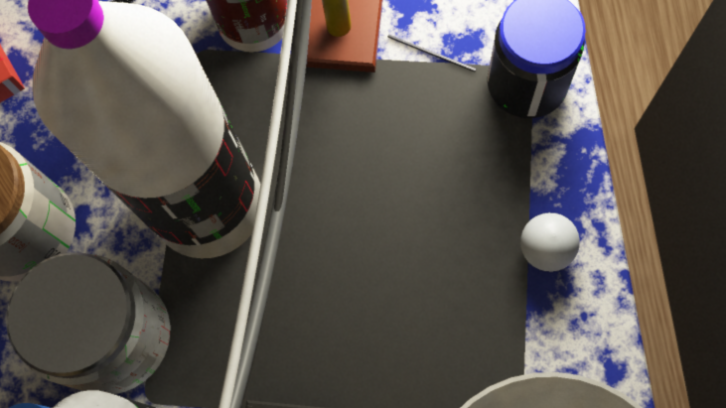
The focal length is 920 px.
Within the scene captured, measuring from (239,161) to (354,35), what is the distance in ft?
0.58

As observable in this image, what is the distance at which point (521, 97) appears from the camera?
0.69 meters

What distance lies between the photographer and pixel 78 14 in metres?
0.42

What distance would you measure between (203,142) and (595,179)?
0.32 metres

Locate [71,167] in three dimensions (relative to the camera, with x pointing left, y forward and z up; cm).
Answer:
(23.1, 73.8, 2.9)

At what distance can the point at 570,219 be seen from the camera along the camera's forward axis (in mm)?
704

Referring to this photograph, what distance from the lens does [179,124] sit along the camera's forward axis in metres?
0.49

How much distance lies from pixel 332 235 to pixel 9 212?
0.23 meters

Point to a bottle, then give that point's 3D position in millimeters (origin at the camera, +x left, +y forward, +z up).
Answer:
(142, 116), at (113, 476, 45)

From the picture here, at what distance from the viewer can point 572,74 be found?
0.67m

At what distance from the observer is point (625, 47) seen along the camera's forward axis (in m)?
1.45

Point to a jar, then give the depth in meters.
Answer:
[1, 208], 0.616 meters

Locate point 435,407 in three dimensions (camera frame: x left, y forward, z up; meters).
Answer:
(-0.052, 0.667, -0.147)

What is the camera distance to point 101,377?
0.61 meters

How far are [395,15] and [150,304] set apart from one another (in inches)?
12.13

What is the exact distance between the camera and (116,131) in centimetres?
47.7
